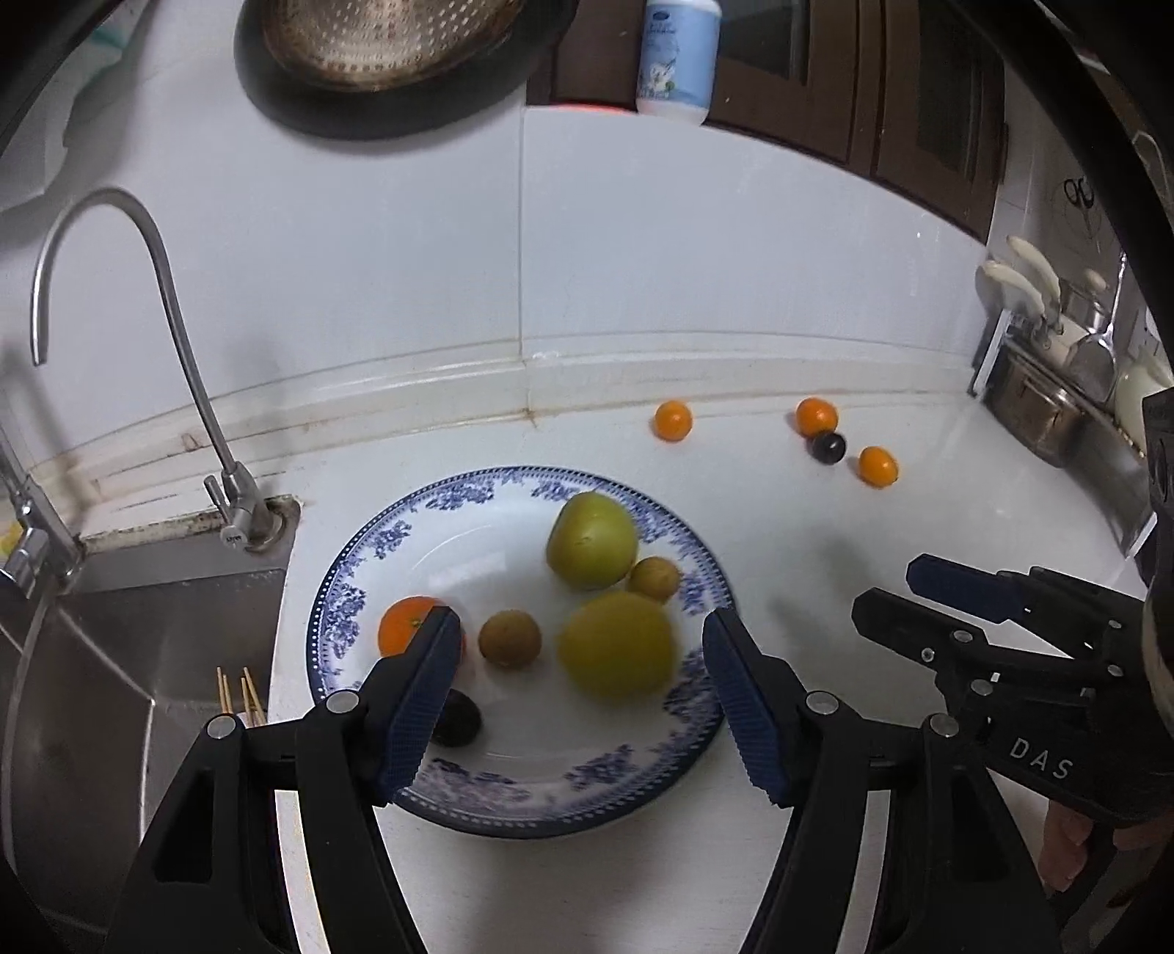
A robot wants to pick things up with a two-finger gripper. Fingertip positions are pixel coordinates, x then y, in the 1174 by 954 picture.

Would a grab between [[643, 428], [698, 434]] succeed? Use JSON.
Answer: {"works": true}

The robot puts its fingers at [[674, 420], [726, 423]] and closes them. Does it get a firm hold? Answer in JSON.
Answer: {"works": false, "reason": "finger_hits_object"}

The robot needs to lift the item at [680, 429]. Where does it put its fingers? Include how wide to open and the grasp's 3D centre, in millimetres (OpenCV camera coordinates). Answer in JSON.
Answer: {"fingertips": [[638, 431], [702, 432]], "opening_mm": 54, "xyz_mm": [70, -53, 350]}

